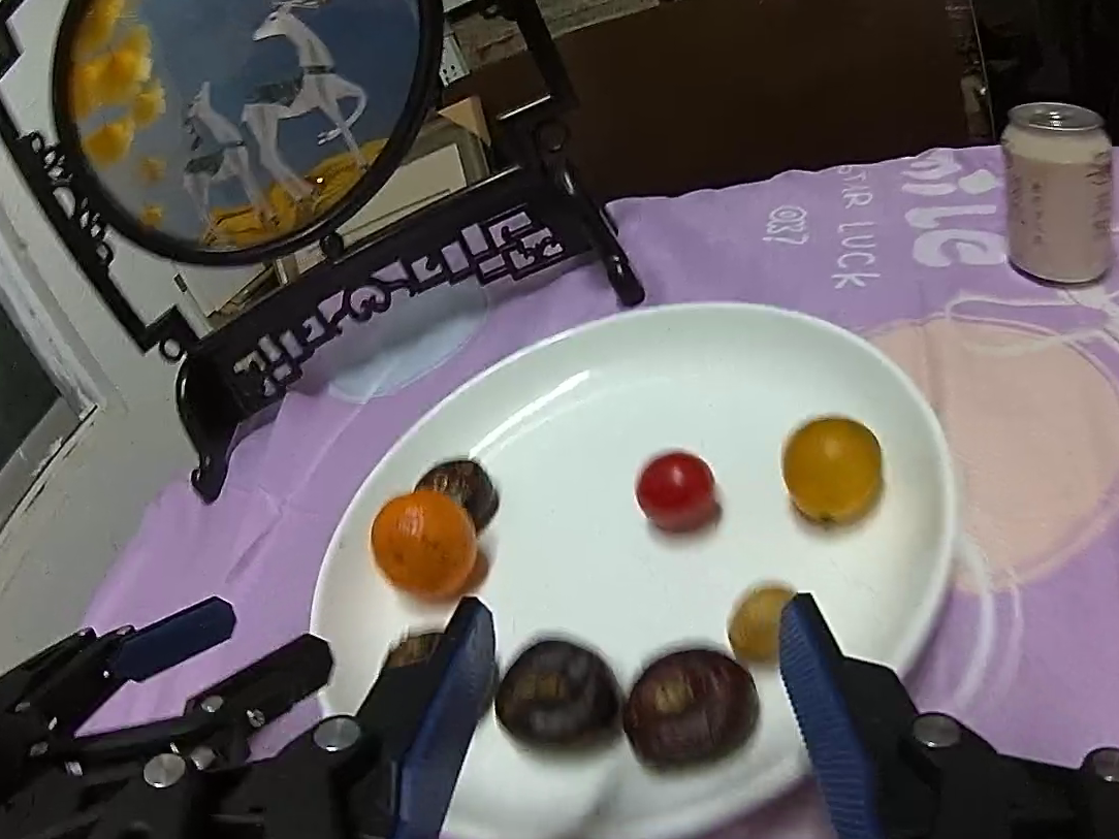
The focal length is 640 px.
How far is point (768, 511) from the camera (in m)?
0.240
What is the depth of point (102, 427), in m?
0.958
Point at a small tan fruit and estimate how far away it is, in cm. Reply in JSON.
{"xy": [761, 623], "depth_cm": 18.1}
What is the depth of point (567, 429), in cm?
31.4
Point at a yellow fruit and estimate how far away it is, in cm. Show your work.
Location: (831, 469)
Opposite edges: (833, 416), (833, 526)
Span in pixels = 526 - 416 = 110 px
True span ≈ 3.8 cm
Distance from the camera = focal length × true span / span in pixels = 640 × 3.8 / 110 = 22.1 cm
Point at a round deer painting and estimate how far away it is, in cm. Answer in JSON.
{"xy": [246, 65], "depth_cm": 30.5}
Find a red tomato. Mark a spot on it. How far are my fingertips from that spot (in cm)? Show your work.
Where the fingertips would meet: pixel (647, 624), depth ≈ 12.9 cm
Red tomato: pixel (677, 486), depth ≈ 23.5 cm
Ahead = object depth - fingertip depth = 23.5 - 12.9 = 10.6 cm
Right of the fingertips ≈ 1.2 cm
Down from the fingertips ≈ -2.3 cm
Total distance = √(ahead² + right² + down²) = √(10.6² + 1.2² + (-2.3)²) = 10.9 cm
